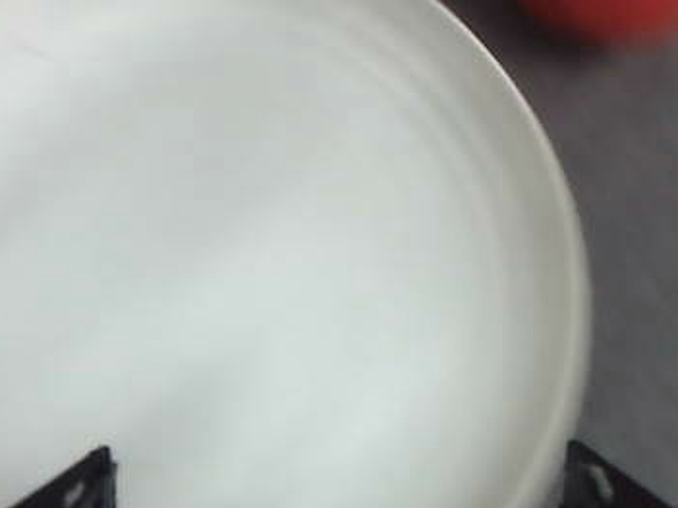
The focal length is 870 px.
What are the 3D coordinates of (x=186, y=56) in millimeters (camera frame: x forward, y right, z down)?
(263, -46, -59)

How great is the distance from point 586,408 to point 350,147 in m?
0.11

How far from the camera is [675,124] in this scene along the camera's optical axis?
0.971 feet

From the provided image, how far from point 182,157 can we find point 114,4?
4.9 cm

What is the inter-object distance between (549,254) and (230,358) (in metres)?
0.10

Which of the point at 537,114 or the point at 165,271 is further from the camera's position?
the point at 537,114

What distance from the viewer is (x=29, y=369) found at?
0.23m

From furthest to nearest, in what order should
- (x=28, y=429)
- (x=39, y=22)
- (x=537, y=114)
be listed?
(x=537, y=114), (x=39, y=22), (x=28, y=429)

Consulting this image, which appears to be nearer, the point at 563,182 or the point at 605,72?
the point at 563,182

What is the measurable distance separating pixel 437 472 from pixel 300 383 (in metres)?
0.05

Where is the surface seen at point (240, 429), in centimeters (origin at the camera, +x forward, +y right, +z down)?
(24.3, -2.7, 4.9)

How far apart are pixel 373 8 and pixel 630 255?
113 mm

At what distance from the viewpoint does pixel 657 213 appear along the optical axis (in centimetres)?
28.7

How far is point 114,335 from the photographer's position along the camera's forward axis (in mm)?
242

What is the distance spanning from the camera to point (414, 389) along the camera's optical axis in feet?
0.84

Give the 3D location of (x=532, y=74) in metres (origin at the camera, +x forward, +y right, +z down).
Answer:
(0.291, 0.064, -0.059)

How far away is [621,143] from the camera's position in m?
0.29

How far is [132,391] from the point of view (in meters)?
0.24

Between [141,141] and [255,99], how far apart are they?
1.43 inches

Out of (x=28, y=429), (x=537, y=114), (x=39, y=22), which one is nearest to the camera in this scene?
(x=28, y=429)

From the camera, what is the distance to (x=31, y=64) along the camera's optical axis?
25.3 cm

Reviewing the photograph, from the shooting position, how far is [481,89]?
26.4cm

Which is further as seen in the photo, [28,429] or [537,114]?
[537,114]
